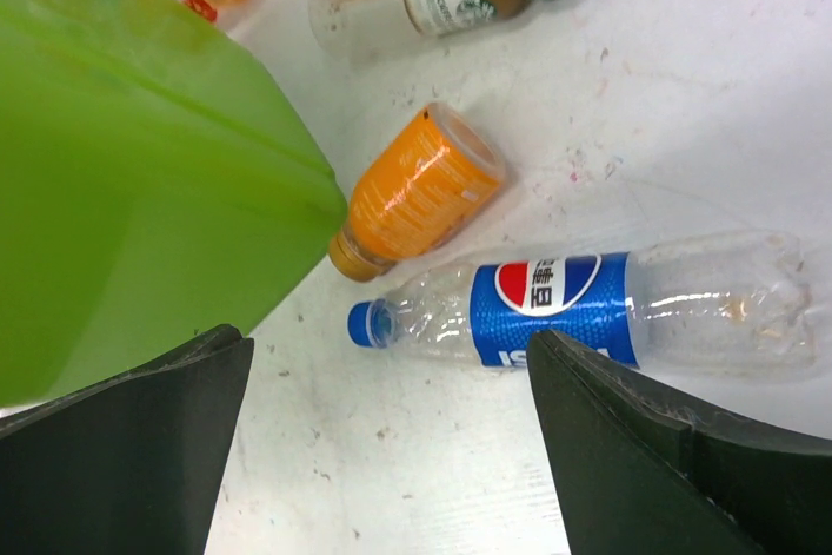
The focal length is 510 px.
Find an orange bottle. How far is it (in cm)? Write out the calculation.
Pixel: (436, 174)
Edges: (372, 166), (446, 238)
Size in pixels = √((446 − 372)² + (238 − 166)²) = 103 px
Actual size ≈ 6.1 cm
Depth = focal length × actual size / size in pixels = 510 × 6.1 / 103 = 30.2 cm
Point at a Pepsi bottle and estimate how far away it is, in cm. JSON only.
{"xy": [696, 302], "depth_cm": 22.6}
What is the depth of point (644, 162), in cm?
28.0
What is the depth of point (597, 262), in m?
0.241
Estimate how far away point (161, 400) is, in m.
0.095
